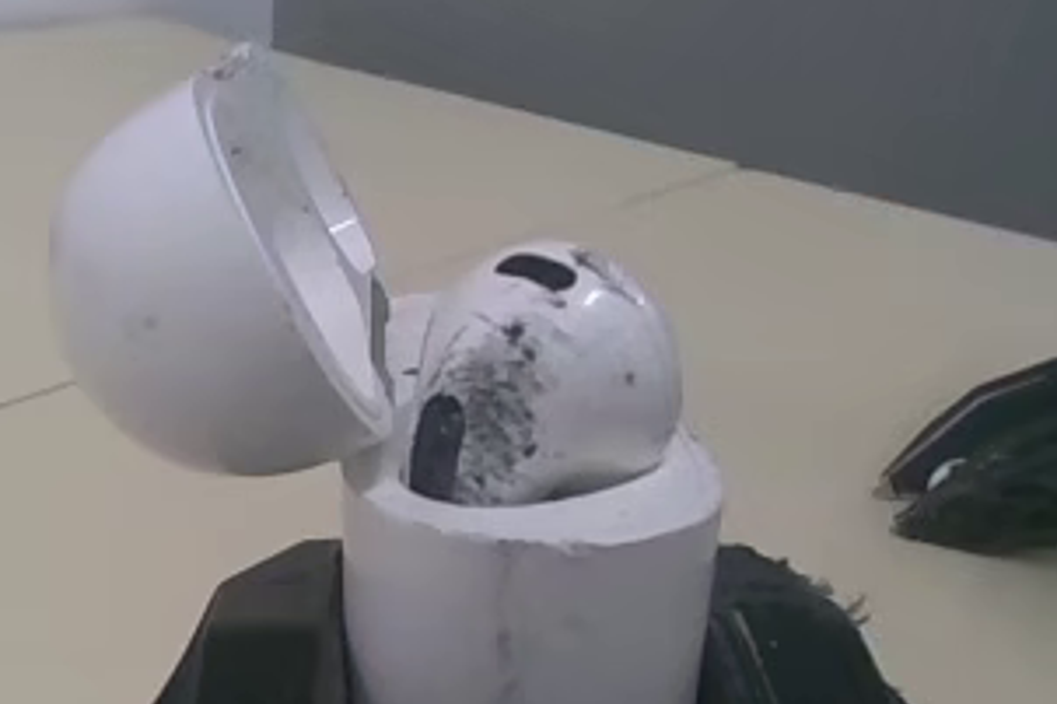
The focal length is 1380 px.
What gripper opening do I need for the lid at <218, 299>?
18 mm.
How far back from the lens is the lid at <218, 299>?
70 mm.
